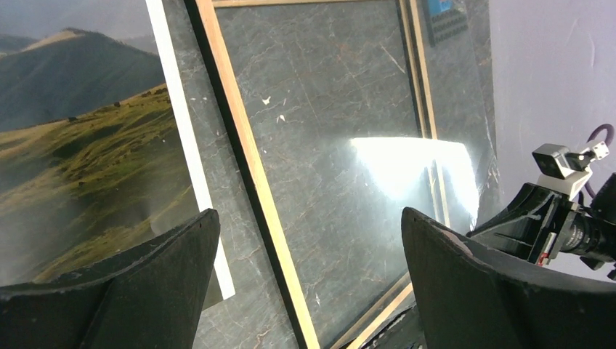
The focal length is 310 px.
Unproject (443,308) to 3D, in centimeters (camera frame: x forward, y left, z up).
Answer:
(10.0, -4.2, -4.2)

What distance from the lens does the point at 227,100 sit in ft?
0.94

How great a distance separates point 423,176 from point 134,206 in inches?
16.84

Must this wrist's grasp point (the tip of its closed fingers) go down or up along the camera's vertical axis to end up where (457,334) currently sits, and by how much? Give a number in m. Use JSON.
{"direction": "down", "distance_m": 0.028}

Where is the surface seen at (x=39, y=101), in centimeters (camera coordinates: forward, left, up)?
(20.7, 18.2, 5.0)

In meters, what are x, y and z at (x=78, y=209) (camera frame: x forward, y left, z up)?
(0.224, 0.168, -0.024)

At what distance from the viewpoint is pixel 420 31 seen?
0.50m

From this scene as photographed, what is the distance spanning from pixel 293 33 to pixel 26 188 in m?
0.27

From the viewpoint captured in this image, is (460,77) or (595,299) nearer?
(595,299)

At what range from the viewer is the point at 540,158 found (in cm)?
42.6

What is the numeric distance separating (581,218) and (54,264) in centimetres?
57.2

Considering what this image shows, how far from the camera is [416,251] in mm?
125

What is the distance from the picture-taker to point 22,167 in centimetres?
20.4

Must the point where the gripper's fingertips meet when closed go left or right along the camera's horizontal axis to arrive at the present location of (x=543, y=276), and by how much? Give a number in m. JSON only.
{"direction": "right", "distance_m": 0.053}

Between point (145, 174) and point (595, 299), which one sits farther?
point (145, 174)

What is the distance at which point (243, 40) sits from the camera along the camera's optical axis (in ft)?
1.00

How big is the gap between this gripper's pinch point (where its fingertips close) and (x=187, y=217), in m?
0.17

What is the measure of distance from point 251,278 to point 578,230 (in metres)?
0.42

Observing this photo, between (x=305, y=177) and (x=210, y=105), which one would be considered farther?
(x=305, y=177)

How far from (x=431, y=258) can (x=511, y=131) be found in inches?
29.99

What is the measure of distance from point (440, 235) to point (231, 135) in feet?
0.77

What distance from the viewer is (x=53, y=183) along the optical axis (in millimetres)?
214

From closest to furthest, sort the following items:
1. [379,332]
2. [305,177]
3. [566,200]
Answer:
[305,177] → [566,200] → [379,332]

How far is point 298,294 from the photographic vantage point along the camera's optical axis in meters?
0.35

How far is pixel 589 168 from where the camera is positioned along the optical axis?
15.90 inches

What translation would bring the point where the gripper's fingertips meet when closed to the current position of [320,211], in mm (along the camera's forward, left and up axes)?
(230, -11, -24)

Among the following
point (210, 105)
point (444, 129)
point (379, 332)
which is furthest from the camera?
point (444, 129)
